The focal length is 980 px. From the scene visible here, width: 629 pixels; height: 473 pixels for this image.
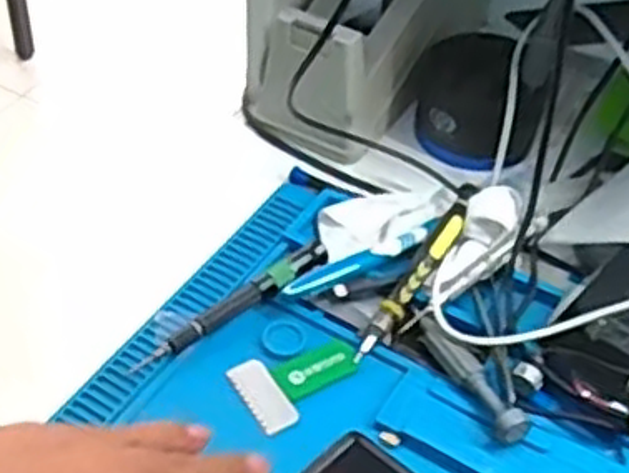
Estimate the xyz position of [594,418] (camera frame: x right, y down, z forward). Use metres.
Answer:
(0.139, 0.091, 0.496)

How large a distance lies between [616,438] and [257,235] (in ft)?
0.752

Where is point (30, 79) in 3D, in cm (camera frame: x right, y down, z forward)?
(-59.5, -33.0, 204.0)

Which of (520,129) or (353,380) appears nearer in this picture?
(353,380)

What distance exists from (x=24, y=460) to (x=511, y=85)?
385 millimetres

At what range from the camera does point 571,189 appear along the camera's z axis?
1.993 ft

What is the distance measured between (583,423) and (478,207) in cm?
13.4

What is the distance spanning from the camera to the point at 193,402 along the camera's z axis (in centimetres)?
50.1

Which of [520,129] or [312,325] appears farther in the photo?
[520,129]

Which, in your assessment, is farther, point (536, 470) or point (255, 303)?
point (255, 303)

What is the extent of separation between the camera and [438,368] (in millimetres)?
516

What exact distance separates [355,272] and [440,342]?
67mm

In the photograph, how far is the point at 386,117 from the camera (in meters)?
0.667

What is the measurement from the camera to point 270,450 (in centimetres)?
48.1

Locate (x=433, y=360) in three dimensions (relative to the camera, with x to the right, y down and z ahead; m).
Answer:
(0.062, 0.065, 0.517)

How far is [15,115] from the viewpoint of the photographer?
1.880 meters

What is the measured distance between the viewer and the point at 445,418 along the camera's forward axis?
49.8 centimetres

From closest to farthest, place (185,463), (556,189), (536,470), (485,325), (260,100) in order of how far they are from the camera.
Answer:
(185,463), (536,470), (485,325), (556,189), (260,100)

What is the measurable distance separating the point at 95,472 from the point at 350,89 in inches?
12.63

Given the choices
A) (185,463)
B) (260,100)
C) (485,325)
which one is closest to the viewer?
(185,463)

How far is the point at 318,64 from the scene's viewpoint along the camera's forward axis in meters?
0.597

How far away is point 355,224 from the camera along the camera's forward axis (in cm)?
58.5

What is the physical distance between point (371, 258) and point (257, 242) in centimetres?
7.1
